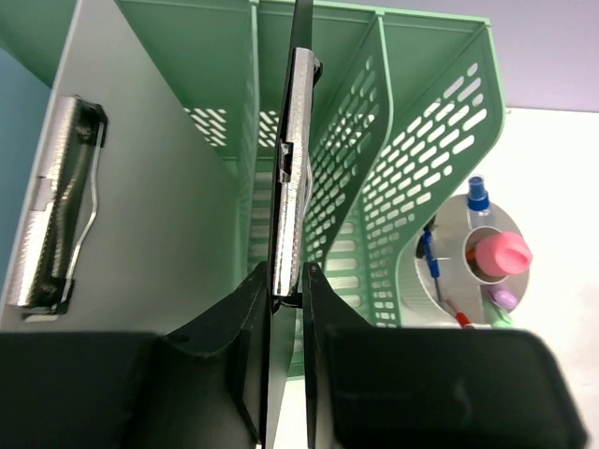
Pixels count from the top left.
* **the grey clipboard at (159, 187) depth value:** 24.3 cm
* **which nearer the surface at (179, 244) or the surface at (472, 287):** the surface at (179, 244)
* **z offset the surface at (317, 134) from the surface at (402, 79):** 7.5 cm
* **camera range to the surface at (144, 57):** 21.7 cm
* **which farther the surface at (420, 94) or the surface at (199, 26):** the surface at (420, 94)
